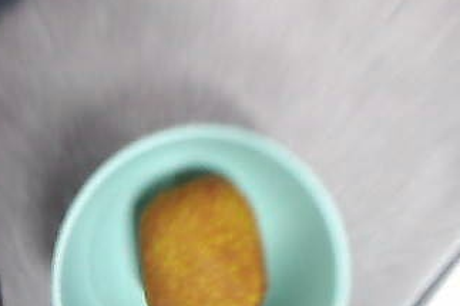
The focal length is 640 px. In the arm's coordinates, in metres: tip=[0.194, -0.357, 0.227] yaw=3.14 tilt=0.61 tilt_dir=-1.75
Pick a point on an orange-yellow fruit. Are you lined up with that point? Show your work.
Orange-yellow fruit: pixel (202, 256)
Where the gripper would land if lowered vertically: (200, 285)
Offset right in the image ≈ 0.001 m
Offset up in the image ≈ 0.012 m
Image right, in the arm's axes = (cos(yaw), sin(yaw)) = (cos(3.14), sin(3.14)) = (-1.000, 0.002)
Image up, in the arm's axes = (-sin(yaw), cos(yaw)) = (-0.002, -1.000)
Move = offset right × image right + offset up × image up = 0.001 × (-1.000, 0.002) + 0.012 × (-0.002, -1.000) = (-0.001, -0.012) m
Goal = tip + move = (0.194, -0.357) + (-0.001, -0.012) = (0.193, -0.369) m
Length of the move = √((-0.001)² + (-0.012)²) = 0.012 m
Lined up (within 0.02 m)? 0.012 < 0.02, so yes
